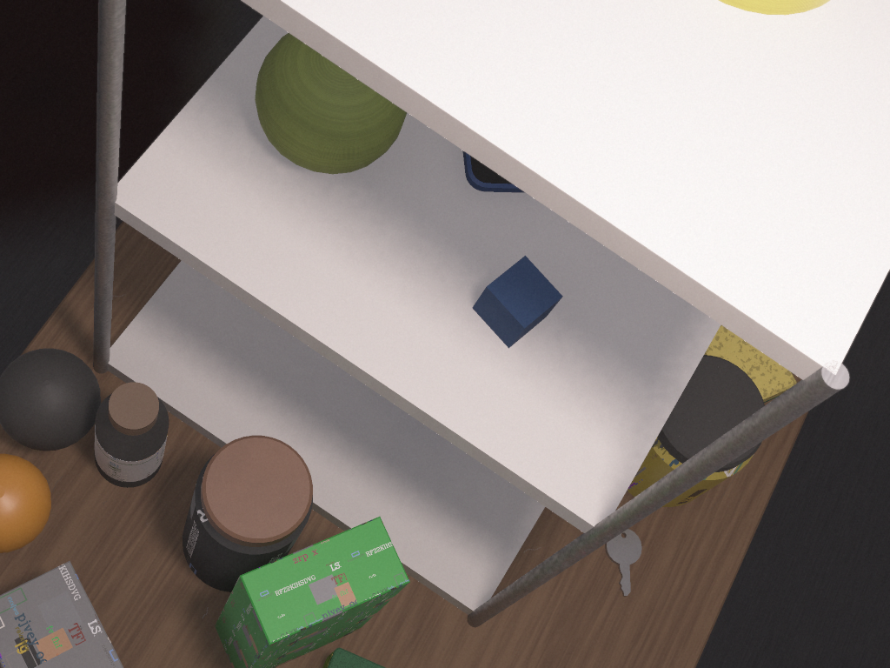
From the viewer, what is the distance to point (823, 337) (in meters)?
0.497

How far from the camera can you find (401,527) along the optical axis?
94.6 cm

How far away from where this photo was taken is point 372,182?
0.757m

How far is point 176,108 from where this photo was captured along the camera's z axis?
5.893 feet

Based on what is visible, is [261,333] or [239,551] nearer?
[239,551]

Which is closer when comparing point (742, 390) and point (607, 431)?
point (607, 431)

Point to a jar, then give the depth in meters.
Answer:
[246,510], 0.795 meters

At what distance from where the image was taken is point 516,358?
2.425ft

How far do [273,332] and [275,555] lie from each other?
20.1cm

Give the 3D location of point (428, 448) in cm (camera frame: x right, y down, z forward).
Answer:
(-1.2, 8.0, 97.1)

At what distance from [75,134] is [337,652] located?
105.6 centimetres

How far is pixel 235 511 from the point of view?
79.3cm

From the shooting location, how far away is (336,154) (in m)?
0.705

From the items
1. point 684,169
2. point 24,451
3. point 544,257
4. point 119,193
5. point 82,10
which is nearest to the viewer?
point 684,169

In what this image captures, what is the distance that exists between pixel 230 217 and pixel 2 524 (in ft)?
0.872

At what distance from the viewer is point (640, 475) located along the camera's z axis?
0.975m

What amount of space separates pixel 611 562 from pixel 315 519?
0.215 meters

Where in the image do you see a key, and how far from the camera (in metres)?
(624,556), 0.989 metres

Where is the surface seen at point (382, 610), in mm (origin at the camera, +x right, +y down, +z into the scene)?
(-42, 187, 938)
